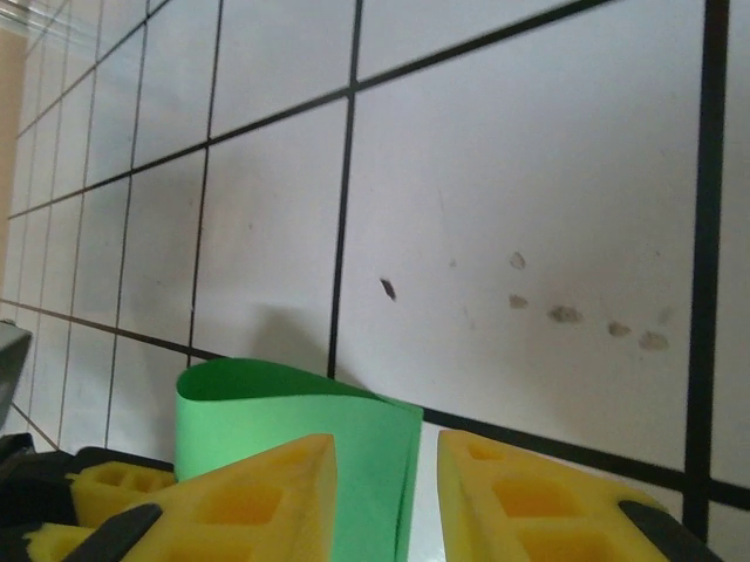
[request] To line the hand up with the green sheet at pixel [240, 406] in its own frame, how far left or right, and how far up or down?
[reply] left: 4.2cm; down: 2.2cm
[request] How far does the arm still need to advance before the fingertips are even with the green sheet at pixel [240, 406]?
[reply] around 3.9cm
